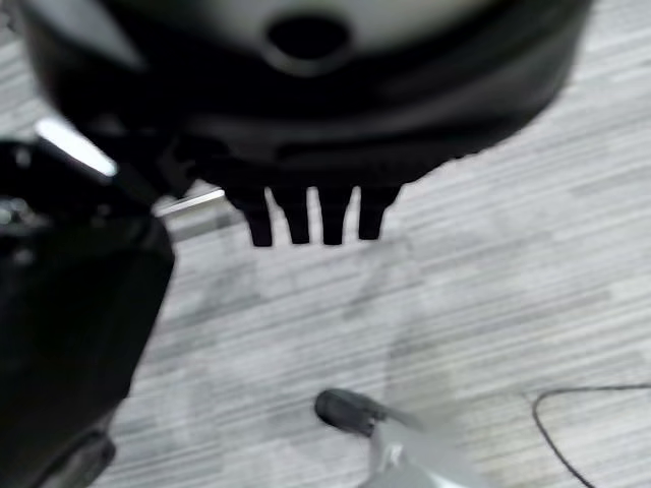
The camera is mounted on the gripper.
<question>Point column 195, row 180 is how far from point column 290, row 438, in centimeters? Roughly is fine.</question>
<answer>62 cm</answer>
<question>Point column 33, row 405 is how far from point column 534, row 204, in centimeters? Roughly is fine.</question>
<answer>72 cm</answer>
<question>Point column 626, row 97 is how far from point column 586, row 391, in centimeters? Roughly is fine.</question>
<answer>59 cm</answer>
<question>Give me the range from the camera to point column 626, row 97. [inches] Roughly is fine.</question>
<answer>24 in</answer>
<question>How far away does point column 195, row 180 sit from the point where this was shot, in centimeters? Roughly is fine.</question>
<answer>7 cm</answer>
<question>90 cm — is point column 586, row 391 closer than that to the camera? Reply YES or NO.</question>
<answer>YES</answer>
